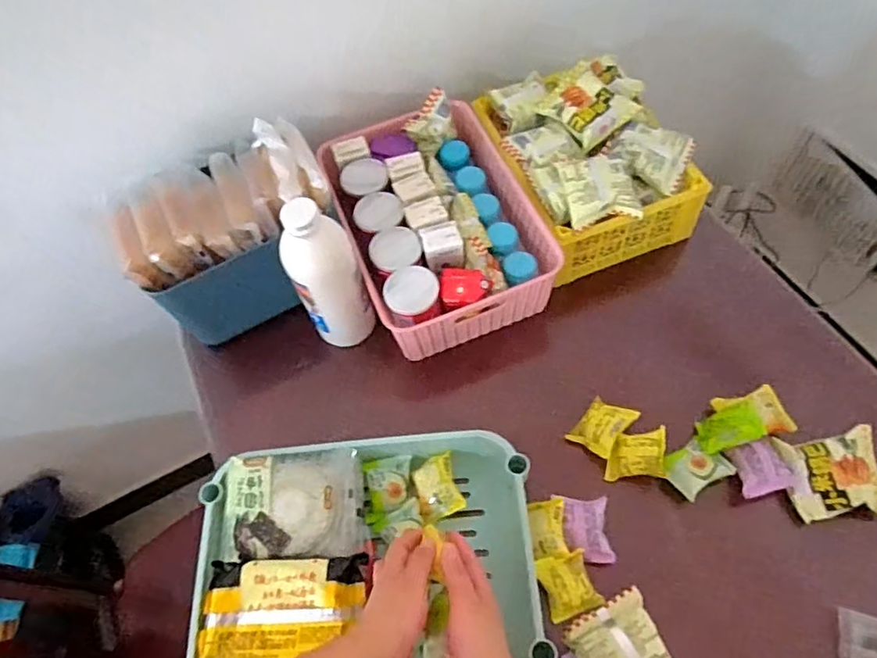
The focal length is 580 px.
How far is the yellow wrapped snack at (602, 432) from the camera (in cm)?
68.5
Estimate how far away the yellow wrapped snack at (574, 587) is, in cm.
60.8
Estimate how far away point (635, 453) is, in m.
0.653
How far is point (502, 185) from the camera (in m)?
0.746
